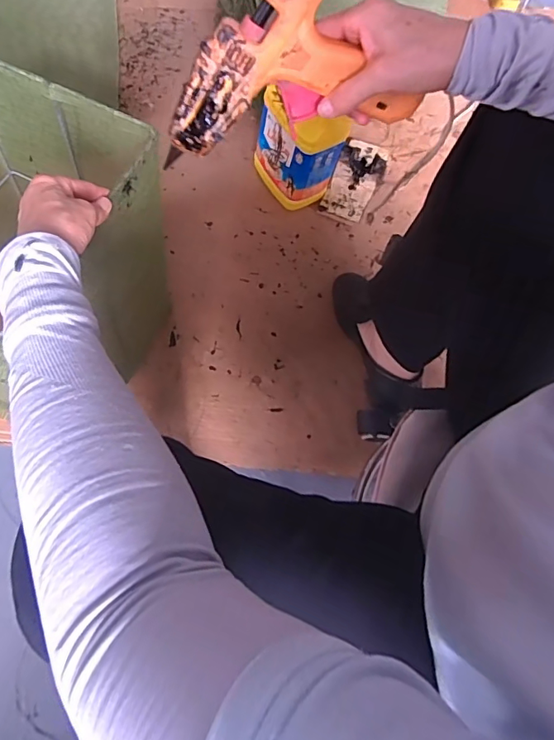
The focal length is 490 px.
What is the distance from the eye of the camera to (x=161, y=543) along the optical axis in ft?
0.702

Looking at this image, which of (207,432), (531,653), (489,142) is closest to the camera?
(531,653)

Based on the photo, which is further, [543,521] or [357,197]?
[357,197]

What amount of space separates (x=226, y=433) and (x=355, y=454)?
19.6 cm

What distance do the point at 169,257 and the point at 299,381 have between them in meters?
0.311

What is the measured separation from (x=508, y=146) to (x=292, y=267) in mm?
413

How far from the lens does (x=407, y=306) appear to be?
2.350 ft

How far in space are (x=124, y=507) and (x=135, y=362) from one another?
52.1 centimetres

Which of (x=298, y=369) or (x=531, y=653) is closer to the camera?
(x=531, y=653)

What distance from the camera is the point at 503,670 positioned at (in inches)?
8.29

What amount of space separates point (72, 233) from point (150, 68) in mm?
869

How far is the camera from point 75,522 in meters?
0.203

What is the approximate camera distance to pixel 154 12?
0.989m

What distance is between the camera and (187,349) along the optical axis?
80.6 centimetres

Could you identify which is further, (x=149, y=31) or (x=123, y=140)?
(x=149, y=31)

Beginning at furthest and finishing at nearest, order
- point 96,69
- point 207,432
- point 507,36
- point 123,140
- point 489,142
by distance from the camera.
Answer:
point 96,69
point 207,432
point 489,142
point 123,140
point 507,36

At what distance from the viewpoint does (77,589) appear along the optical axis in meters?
0.193

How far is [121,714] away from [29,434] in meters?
0.116

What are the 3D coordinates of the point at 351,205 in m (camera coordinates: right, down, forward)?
(0.134, -0.312, 0.898)

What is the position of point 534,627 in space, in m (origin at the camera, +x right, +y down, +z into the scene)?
(0.090, 0.089, 0.220)

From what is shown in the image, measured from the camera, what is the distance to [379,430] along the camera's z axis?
78.2 centimetres

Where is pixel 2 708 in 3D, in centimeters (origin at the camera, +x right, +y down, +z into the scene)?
(-35.7, 41.7, 66.9)

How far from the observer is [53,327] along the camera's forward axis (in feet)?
0.851
